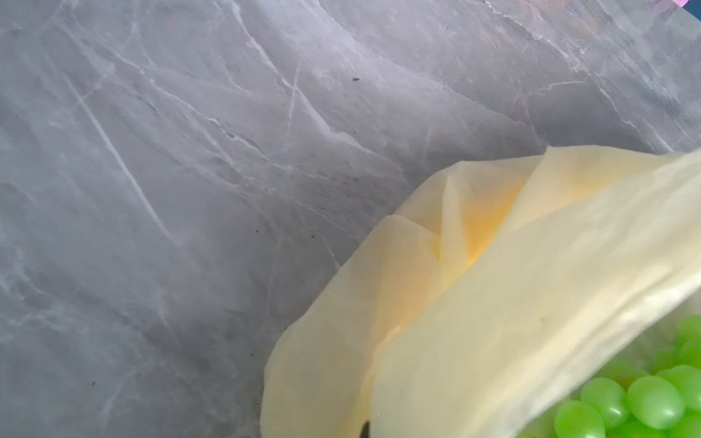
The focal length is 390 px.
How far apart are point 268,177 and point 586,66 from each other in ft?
0.817

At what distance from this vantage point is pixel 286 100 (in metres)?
0.174

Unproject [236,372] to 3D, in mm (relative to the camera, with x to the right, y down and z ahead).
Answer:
(-37, 48, 135)

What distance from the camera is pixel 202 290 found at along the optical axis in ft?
0.459

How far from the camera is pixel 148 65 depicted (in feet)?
0.525

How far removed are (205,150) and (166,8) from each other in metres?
0.062

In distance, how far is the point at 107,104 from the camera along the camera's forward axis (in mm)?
150

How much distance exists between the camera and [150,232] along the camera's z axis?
0.463 ft

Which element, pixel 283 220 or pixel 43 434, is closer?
pixel 43 434

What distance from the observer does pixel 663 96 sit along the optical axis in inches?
11.63

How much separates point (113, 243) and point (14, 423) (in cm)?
5.1

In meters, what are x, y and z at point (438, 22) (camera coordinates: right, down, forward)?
(0.053, -0.108, 0.224)

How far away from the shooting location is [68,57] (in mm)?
152

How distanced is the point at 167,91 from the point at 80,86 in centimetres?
2.7

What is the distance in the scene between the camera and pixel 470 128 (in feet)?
0.673

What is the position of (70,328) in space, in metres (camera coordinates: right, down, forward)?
(-0.082, 0.031, 0.126)

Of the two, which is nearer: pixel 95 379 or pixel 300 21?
pixel 95 379

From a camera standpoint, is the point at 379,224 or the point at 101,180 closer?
the point at 101,180

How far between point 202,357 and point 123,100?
3.61 inches

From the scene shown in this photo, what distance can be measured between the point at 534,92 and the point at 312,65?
14.4cm

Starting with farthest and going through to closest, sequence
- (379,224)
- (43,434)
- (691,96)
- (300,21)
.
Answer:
1. (691,96)
2. (300,21)
3. (379,224)
4. (43,434)

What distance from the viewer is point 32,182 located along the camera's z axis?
13.6 cm

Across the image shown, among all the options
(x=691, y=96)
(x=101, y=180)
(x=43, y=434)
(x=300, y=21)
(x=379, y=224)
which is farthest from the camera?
(x=691, y=96)
